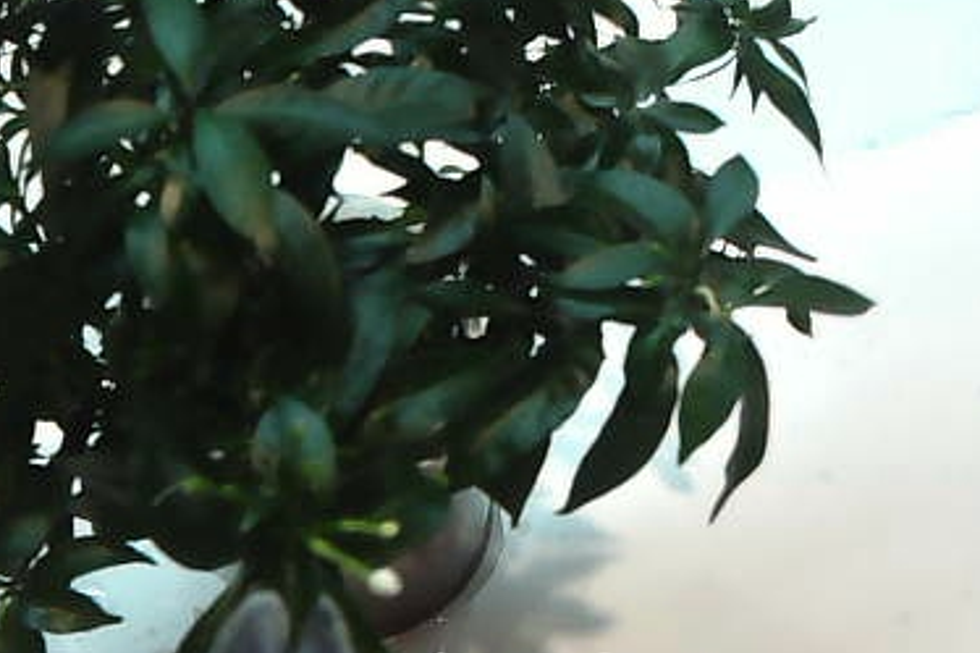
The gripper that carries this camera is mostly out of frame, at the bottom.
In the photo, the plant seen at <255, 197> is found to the left of the gripper.
